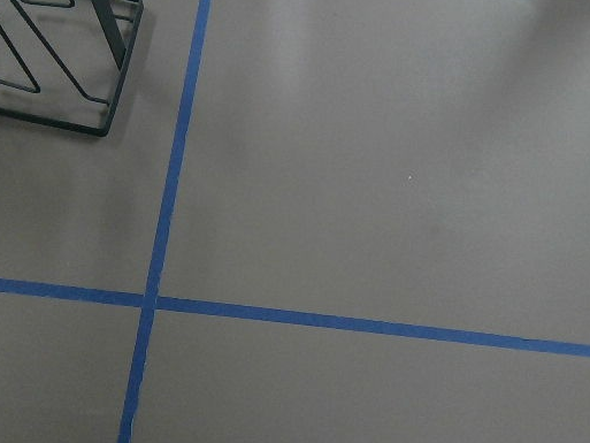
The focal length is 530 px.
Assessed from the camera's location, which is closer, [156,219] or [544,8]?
[156,219]

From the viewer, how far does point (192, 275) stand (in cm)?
42.0

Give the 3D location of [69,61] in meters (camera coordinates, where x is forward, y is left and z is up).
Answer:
(0.452, 0.187, 0.133)

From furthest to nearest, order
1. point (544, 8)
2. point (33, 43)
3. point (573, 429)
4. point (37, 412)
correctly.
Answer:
point (544, 8) > point (33, 43) > point (573, 429) > point (37, 412)

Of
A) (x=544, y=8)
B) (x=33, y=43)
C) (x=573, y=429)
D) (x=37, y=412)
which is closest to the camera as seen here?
(x=37, y=412)

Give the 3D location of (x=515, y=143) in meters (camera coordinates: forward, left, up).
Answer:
(0.487, -0.204, 0.072)

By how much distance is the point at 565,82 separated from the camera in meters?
0.512

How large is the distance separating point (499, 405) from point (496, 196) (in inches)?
7.01

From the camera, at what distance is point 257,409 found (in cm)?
39.9

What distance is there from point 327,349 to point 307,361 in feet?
0.060

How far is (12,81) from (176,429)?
1.002 ft

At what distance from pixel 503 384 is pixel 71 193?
37.6 cm

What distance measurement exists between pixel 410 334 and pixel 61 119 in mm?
330

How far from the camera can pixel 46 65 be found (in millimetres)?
449

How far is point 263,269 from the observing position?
428 millimetres

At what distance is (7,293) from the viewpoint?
1.313ft

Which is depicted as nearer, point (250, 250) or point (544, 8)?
point (250, 250)

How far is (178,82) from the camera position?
1.516 feet

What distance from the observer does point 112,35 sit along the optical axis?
1.382 ft

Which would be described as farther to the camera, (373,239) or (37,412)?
(373,239)

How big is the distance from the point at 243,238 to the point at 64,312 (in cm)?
14.2

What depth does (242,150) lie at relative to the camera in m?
0.453

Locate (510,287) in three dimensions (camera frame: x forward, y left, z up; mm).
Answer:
(448, -184, -56)
